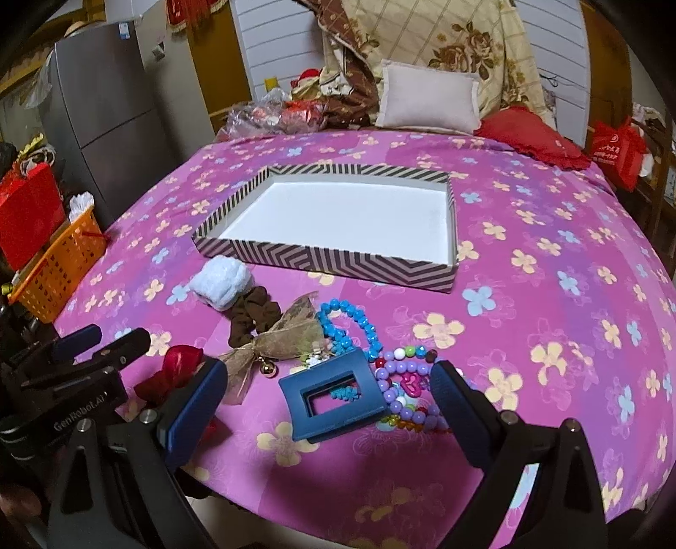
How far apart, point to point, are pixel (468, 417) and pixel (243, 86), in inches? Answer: 62.0
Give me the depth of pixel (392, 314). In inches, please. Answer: 9.2
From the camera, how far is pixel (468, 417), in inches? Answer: 2.8
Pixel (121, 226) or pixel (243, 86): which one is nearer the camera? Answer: pixel (121, 226)
